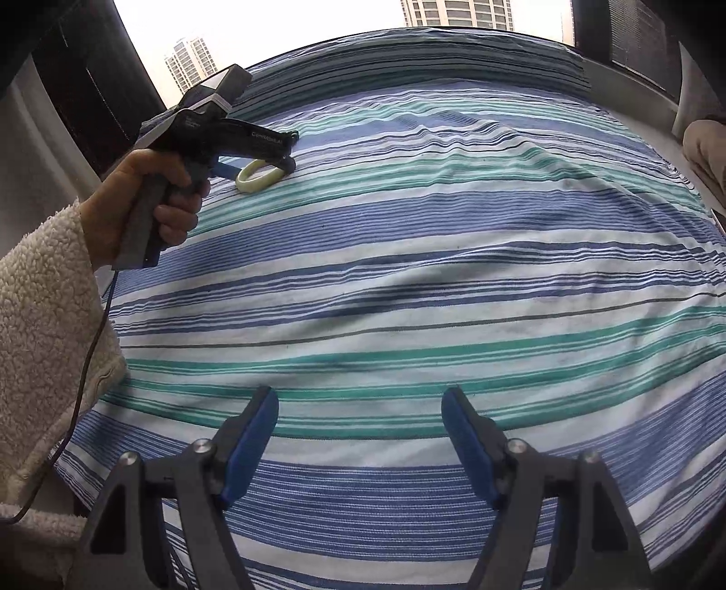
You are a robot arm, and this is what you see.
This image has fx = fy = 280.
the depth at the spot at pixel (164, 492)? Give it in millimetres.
54 millimetres.
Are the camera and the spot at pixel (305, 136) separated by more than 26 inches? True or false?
False.
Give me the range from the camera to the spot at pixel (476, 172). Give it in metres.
0.220 metres.
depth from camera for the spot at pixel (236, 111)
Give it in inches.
18.4 inches.
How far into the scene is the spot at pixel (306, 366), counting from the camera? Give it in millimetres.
159 millimetres.
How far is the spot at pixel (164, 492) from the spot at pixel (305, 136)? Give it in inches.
17.0 inches.
